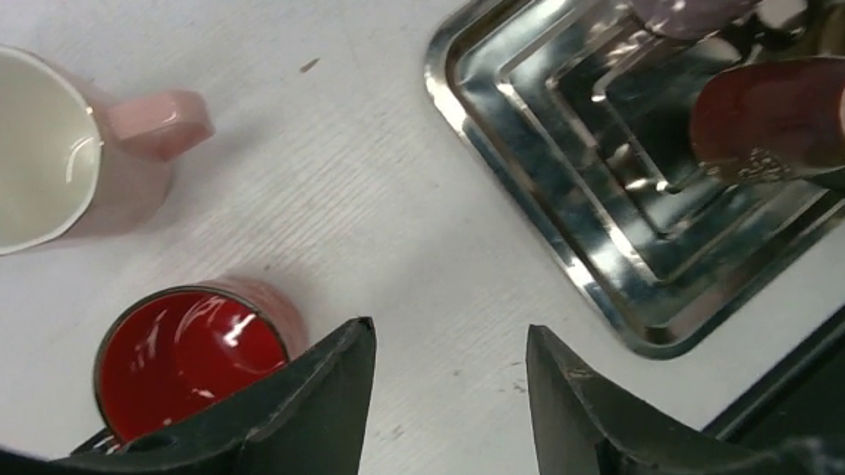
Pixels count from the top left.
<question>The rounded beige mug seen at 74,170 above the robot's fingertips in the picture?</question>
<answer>yes</answer>
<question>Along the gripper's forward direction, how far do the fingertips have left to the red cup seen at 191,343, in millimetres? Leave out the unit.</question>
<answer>94</answer>
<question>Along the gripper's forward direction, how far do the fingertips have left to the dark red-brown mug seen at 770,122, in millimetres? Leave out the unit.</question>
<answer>157</answer>
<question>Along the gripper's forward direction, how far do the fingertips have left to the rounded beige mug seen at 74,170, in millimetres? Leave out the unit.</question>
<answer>166</answer>
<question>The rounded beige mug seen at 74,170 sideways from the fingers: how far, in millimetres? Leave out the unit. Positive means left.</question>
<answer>+223</answer>
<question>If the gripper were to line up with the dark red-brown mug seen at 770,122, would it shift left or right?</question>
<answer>right</answer>
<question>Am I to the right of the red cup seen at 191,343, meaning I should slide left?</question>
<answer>yes</answer>
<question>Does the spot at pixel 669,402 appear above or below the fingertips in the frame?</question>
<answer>below</answer>
